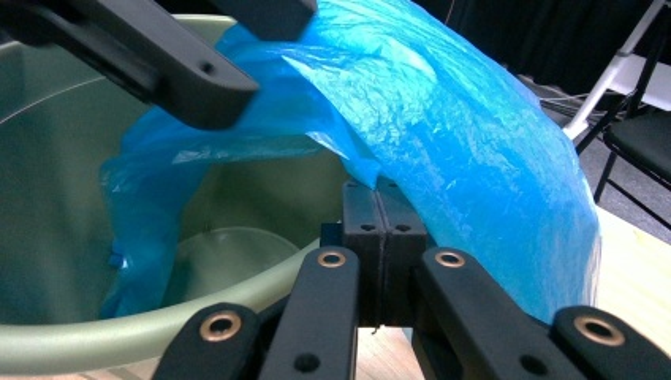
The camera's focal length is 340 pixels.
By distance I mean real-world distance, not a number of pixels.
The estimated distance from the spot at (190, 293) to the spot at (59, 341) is 22.1 cm.
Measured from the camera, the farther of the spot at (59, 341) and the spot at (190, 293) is the spot at (190, 293).
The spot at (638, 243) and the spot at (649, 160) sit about 60.0 cm from each other.
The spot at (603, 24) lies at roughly 162.1 cm from the camera.
